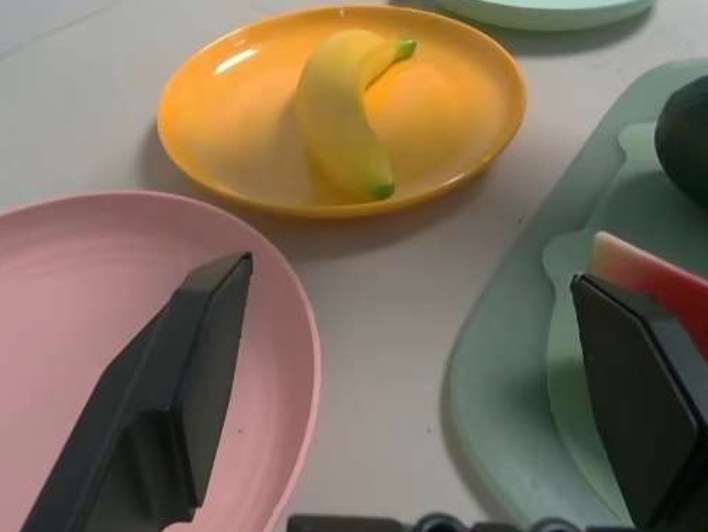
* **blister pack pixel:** can't see any blister pack
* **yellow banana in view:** yes
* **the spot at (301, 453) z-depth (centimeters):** 16.8
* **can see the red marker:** no
